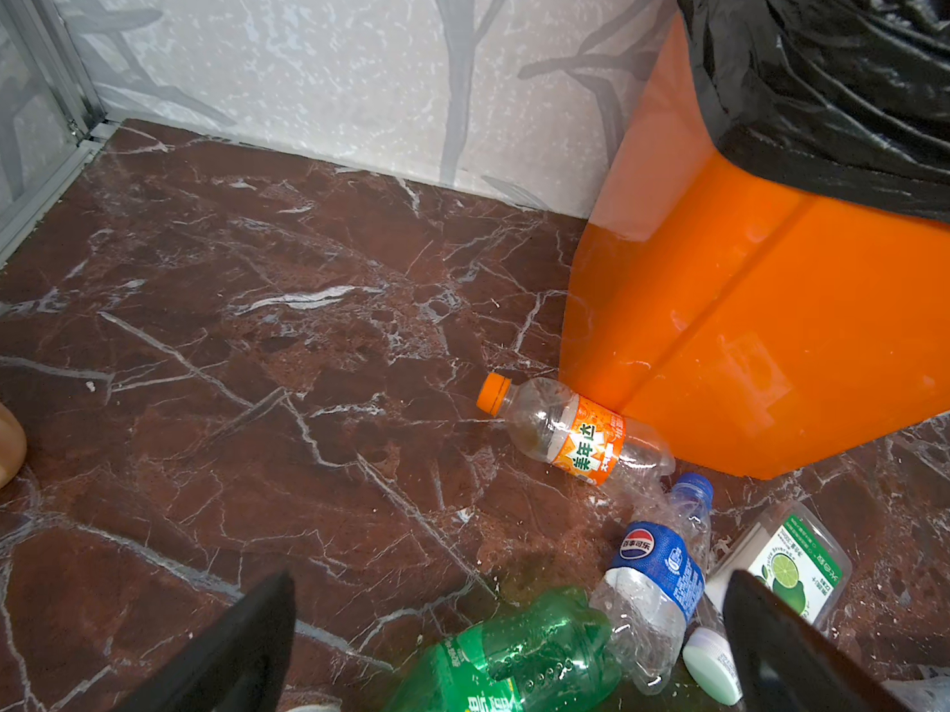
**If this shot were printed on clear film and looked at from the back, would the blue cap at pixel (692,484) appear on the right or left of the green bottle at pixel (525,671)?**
left

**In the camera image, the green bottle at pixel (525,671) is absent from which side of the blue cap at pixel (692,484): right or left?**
right

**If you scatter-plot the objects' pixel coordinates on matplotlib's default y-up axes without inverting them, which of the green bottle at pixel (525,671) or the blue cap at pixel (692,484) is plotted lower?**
the blue cap

